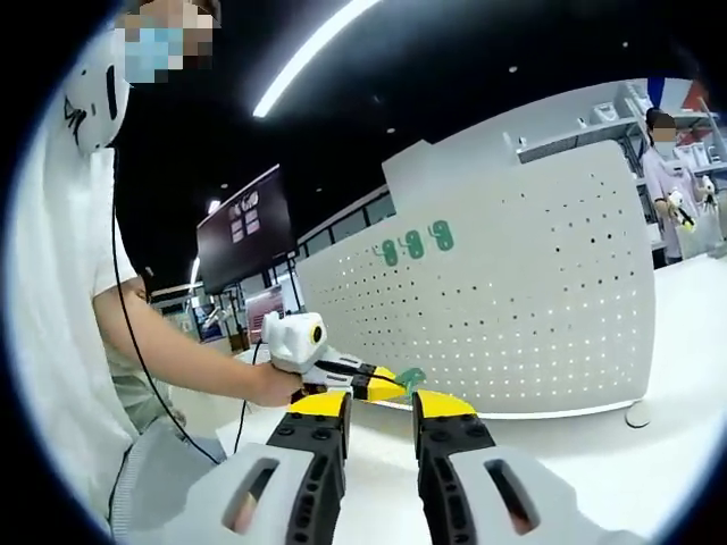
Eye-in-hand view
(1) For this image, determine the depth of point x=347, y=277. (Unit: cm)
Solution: Its depth is about 49cm.
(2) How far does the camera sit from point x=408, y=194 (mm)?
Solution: I'd say 2962mm.
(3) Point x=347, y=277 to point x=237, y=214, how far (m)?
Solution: The distance is about 0.64m.
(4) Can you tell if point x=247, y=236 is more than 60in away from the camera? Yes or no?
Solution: No.
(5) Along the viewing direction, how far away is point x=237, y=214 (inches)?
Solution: About 32in.
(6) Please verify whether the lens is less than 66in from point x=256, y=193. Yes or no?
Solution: Yes.
